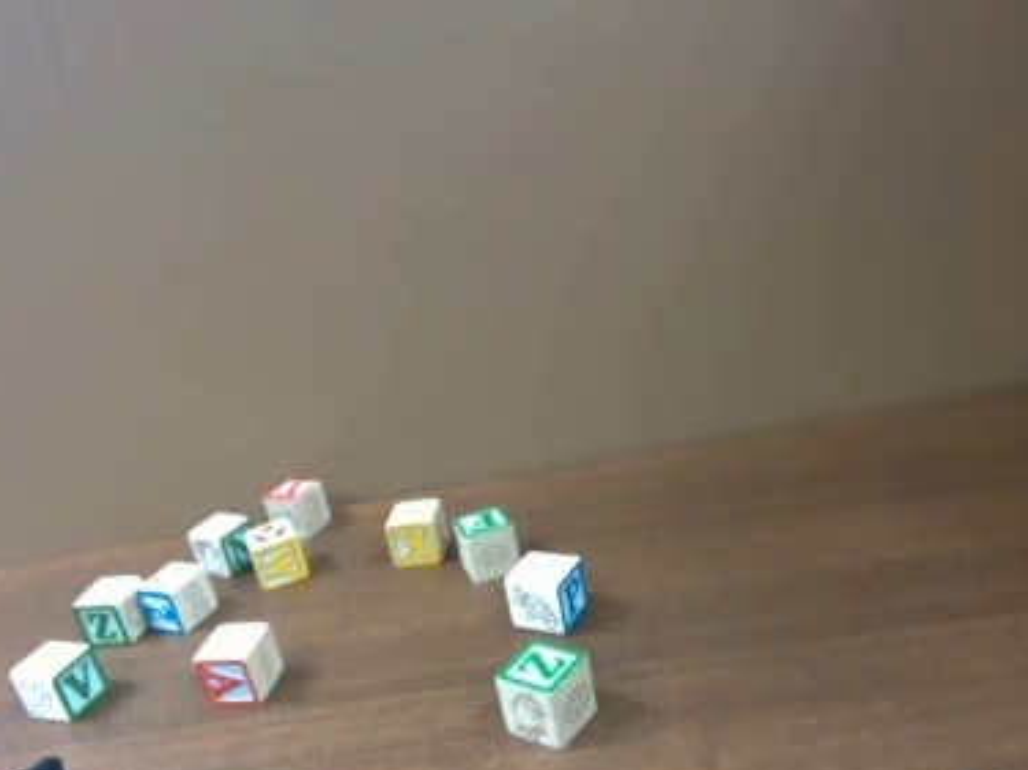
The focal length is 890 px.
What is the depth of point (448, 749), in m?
0.390
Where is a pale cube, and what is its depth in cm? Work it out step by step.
Location: (544, 680)
Endpoints: (537, 642), (556, 747)
Apparent size = sqrt((556 - 537)^2 + (747 - 642)^2) = 107 px
Real size: about 4.5 cm
Distance from the camera = focal length * real size / apparent size = 890 * 4.5 / 107 = 37.4 cm
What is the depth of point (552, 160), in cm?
55.3
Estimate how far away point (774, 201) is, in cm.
56.7
